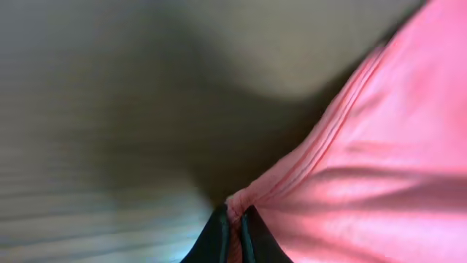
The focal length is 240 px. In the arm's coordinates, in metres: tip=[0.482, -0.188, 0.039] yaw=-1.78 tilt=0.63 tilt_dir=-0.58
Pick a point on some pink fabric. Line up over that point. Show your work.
Pink fabric: pixel (359, 200)
Where the gripper would land: (213, 198)
Gap right in the picture ≈ 0.104 m
Gap up in the picture ≈ -0.005 m
Picture right, in the arm's axes = (cos(yaw), sin(yaw)) = (cos(-1.78), sin(-1.78)) = (-0.208, -0.978)
Picture up, in the arm's axes = (-sin(yaw), cos(yaw)) = (0.978, -0.208)
Move = gap right * picture right + gap up * picture up = 0.104 * (-0.208, -0.978) + (-0.005) * (0.978, -0.208) = (-0.027, -0.101) m
Target = tip + move = (0.482, -0.188) + (-0.027, -0.101) = (0.455, -0.289) m
Distance to move = sqrt((-0.027)^2 + (-0.101)^2) = 0.105 m
Lined up already (within 0.02 m)? 0.105 >= 0.02, so no
